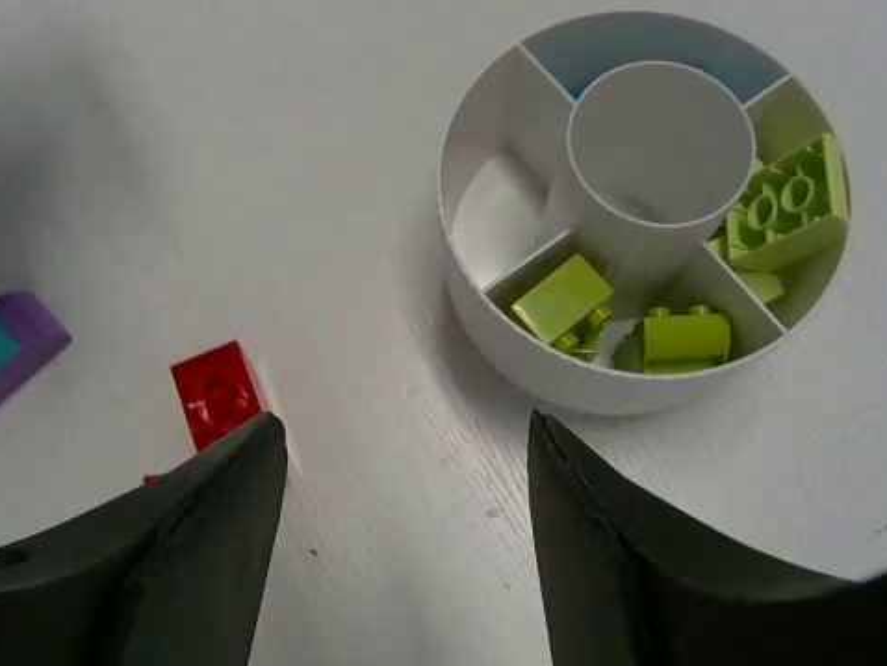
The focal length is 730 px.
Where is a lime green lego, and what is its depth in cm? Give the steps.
Location: (789, 217)
Edge pixels: (726, 240), (846, 180)
Size in the image = sqrt((846 - 726)**2 + (240 - 180)**2) = 134 px
Real size ~ 4.6 cm
Distance from the camera = focal length * real size / size in the image = 730 * 4.6 / 134 = 25.1 cm
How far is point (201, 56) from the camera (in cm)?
39.4
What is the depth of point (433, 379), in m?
0.338
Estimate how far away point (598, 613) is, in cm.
8.9
